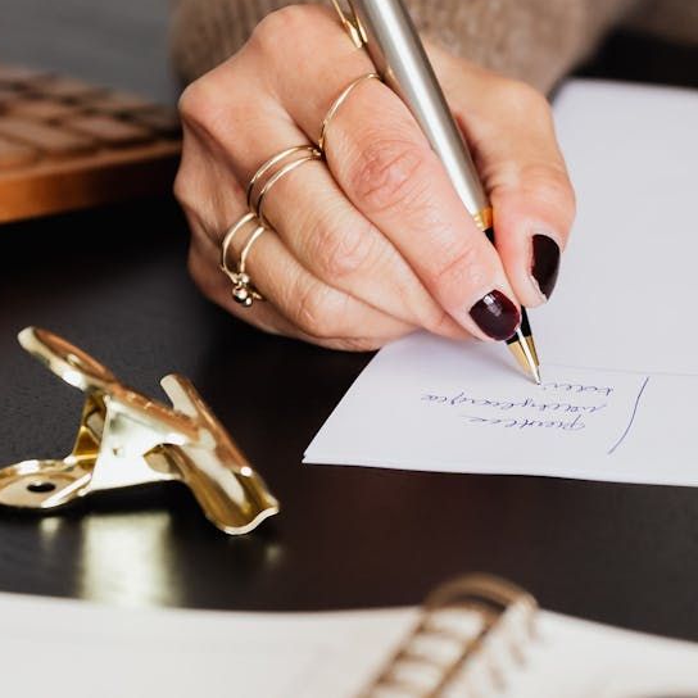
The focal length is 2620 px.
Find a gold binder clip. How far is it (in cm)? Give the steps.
Position in the image: (135, 447)
Edges: (21, 345), (271, 493)
Span in pixels = √((271 − 21)² + (493 − 345)²) = 291 px
Actual span ≈ 5.7 cm
Depth = focal length × actual span / span in pixels = 2620 × 5.7 / 291 = 51.3 cm
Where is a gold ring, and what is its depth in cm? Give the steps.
Position in the image: (236, 271)
Edges: (240, 306), (244, 213)
Span in pixels = √((244 − 240)² + (306 − 213)²) = 93 px
Actual span ≈ 2.2 cm
Depth = focal length × actual span / span in pixels = 2620 × 2.2 / 93 = 62.0 cm
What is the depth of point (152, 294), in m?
0.644
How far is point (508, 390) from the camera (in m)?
0.570
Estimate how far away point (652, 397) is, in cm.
56.6
